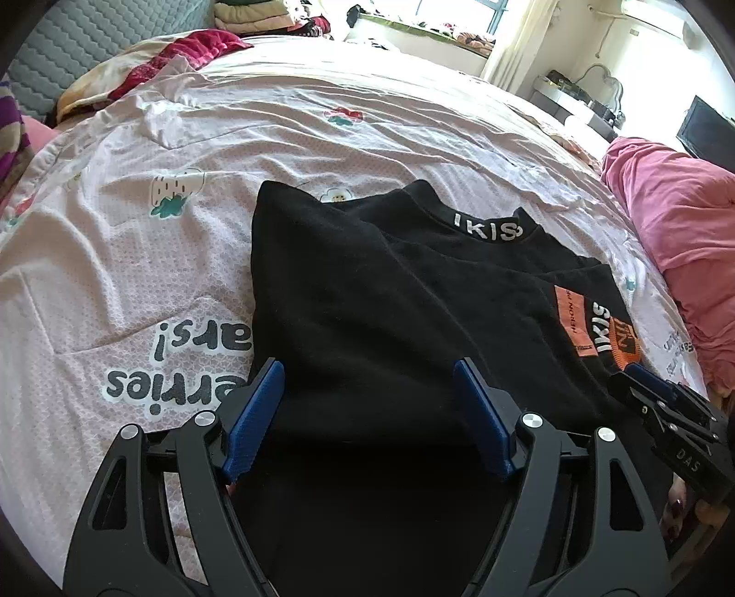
From the camera, how far is the spot at pixel (231, 68)? Answer in millimetres. Use a full sentence. -> The depth of the spot at pixel (231, 68) is 468 mm.
What's the camera depth reading for the spot at pixel (187, 306)? Answer in millimetres. Use a full sentence. -> From the lens, the spot at pixel (187, 306) is about 143 mm away.
What's the length of the vector from the spot at pixel (231, 68) to the spot at pixel (187, 306)? Answer in millimetres. Use a full sentence. -> The distance from the spot at pixel (231, 68) to the spot at pixel (187, 306) is 682 mm.
Distance of the spot at pixel (278, 371) relative to the spot at pixel (551, 258)? Answer in millimetres. Use a full sentence. -> In the real scene, the spot at pixel (551, 258) and the spot at pixel (278, 371) are separated by 292 mm, point to point.
